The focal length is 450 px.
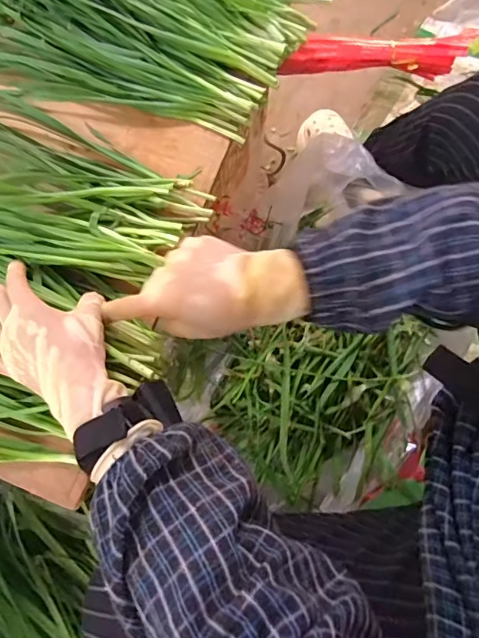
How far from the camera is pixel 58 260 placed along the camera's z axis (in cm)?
41.3

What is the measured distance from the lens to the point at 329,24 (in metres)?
1.038

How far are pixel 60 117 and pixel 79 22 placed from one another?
12.3cm

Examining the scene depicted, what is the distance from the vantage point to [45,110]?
1.634 feet

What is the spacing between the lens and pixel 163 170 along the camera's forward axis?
1.623ft

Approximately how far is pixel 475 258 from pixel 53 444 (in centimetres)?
37.8

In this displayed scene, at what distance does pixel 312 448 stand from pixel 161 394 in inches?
11.96

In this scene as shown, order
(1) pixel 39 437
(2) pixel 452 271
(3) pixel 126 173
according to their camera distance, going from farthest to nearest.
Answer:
(3) pixel 126 173 > (1) pixel 39 437 > (2) pixel 452 271

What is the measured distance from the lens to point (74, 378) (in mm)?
337

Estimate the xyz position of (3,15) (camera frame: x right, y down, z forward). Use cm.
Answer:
(-30.4, -39.1, 51.2)

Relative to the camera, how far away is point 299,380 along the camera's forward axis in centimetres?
59.9

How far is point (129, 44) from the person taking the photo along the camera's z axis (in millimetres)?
493

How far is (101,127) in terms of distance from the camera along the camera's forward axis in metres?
0.501

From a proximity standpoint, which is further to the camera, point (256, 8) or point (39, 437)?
point (256, 8)

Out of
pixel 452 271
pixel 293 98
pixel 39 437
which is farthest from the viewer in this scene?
pixel 293 98

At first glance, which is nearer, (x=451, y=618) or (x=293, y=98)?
(x=451, y=618)

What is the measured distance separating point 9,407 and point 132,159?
0.293 meters

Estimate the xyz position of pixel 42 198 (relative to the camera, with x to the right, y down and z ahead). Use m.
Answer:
(-0.204, -0.126, 0.431)

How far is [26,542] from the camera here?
0.606 meters

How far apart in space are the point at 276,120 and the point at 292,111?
0.040 metres

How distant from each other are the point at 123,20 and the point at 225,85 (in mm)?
147

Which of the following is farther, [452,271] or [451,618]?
[451,618]

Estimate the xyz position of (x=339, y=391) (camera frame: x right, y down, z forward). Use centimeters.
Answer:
(12.4, 8.9, 61.9)
